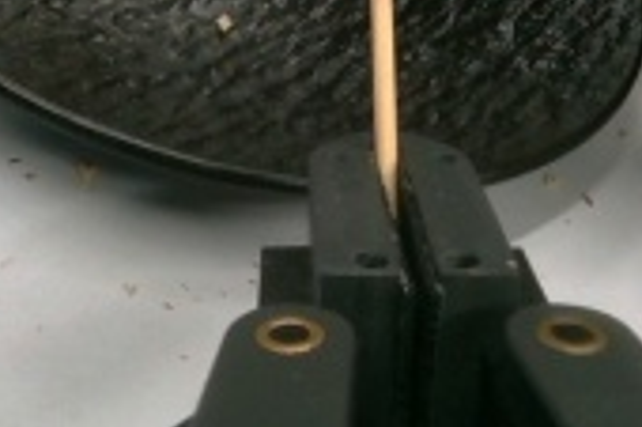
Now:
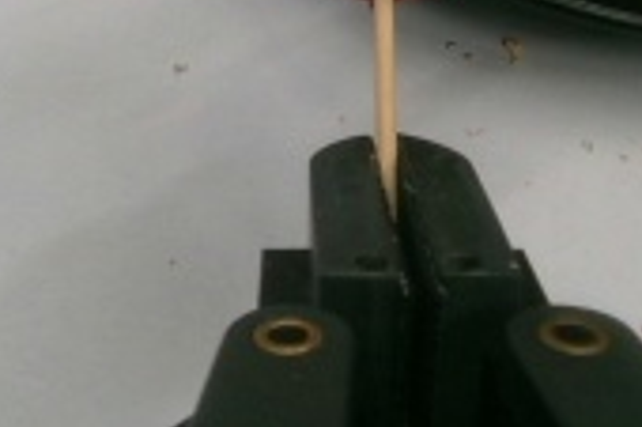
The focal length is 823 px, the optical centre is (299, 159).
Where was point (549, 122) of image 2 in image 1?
[100, 259]
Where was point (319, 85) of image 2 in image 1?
out of view
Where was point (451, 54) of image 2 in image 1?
[16, 173]
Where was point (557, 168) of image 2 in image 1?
[88, 311]
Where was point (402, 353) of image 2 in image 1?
on the gripper
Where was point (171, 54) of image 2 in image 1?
out of view
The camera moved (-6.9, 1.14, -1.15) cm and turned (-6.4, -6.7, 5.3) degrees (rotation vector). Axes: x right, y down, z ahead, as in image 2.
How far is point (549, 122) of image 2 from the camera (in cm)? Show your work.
Same point in image 1: (100, 259)
Lens distortion: small
Without the rotation = (100, 259) rotated by (6.4, 6.7, -5.3) degrees = (206, 179)
Disparity in x = 206 − 549 = -343 px
Pixels from centre = 206 − 299 = -93 px
Depth = (focal length × move right − pixels from centre × move ahead) / disparity = (823 × (-6.9) − (-93) × (-1.15)) / (-343) = (-5678.7 − 106.95) / (-343) = -5785.65 / (-343) = 16.9 cm
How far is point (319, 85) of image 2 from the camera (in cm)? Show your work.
Same point in image 1: out of view, so can't triangulate
Estimated depth ≈ 16.7 cm
